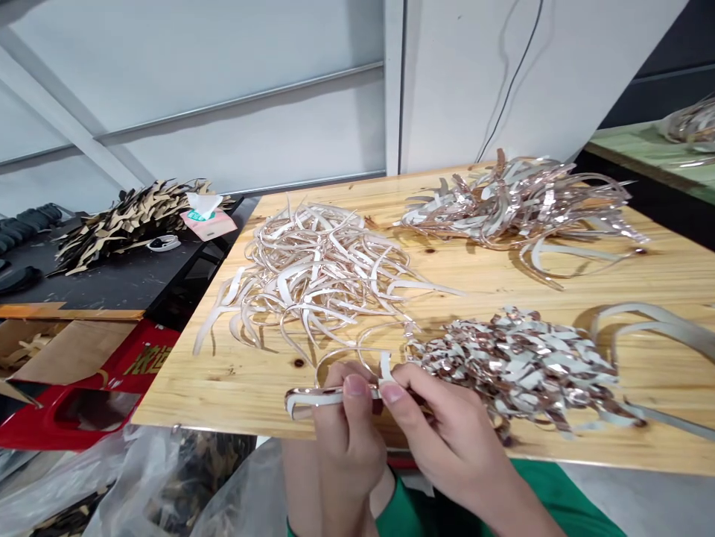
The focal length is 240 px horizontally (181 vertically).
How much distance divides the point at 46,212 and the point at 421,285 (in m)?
1.482

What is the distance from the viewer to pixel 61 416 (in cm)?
80.7

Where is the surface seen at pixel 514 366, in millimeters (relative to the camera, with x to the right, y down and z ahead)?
(123, 106, 215)

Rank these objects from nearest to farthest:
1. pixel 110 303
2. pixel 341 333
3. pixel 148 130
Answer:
pixel 341 333
pixel 110 303
pixel 148 130

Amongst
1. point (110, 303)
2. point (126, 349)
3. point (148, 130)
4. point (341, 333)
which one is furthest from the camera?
point (148, 130)

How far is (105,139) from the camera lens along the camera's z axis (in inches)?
23.34

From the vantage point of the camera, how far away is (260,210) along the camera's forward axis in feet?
2.132

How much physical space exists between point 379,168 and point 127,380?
3.492 ft

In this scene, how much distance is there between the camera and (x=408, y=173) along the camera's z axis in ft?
2.472

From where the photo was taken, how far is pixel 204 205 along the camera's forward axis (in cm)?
51.0

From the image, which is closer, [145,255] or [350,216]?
[350,216]

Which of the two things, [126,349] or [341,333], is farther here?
[126,349]

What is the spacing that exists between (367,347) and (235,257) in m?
0.380

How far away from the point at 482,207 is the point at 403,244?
6.85 inches

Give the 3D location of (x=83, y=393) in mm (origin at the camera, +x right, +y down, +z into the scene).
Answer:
(-1176, 724, 813)

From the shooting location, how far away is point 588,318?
338 millimetres

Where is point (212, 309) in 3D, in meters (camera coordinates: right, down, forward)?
(-0.256, 0.097, 0.374)

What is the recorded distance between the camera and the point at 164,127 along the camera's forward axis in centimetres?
60.7

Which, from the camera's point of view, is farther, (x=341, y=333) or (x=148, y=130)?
(x=148, y=130)

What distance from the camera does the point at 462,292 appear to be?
38.2cm

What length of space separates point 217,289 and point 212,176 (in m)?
0.573

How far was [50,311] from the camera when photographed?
0.387m

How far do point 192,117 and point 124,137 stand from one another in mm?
241
